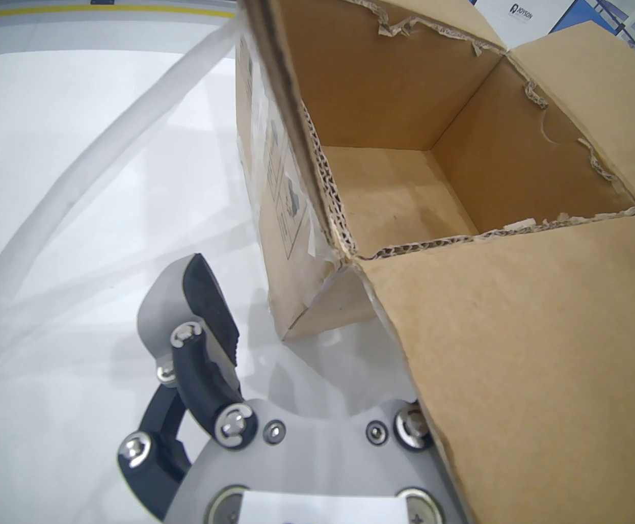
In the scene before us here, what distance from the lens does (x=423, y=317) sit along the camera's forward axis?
0.07 meters

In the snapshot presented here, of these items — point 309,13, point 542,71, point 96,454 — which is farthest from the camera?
point 542,71

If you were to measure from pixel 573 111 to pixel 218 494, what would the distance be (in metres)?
0.40

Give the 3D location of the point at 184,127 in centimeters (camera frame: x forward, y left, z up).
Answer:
(28.6, 15.8, 16.0)

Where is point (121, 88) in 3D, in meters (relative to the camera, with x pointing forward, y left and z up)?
(0.285, 0.241, 0.211)

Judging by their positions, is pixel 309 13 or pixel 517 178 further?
pixel 517 178

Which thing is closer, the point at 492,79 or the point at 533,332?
the point at 533,332

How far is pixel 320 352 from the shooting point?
217 millimetres

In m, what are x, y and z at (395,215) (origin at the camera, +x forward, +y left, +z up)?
(0.305, -0.099, 0.058)

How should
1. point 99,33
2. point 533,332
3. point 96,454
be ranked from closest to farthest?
point 533,332
point 96,454
point 99,33

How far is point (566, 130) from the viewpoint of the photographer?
22.5 centimetres

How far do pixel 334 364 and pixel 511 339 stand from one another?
17.1cm

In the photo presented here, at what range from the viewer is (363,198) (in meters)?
0.30

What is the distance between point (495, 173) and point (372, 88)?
19.1 cm

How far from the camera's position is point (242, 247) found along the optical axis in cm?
24.3

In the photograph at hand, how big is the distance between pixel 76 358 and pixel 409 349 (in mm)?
234

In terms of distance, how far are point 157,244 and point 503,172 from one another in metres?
0.40

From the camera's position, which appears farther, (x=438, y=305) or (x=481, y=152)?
(x=481, y=152)

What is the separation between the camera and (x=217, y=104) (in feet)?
1.04

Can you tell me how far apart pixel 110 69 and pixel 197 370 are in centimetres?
42.1

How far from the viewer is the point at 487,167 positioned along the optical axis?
1.015 feet

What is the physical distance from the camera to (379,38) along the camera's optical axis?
22.7cm

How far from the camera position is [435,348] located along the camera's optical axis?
0.201 ft
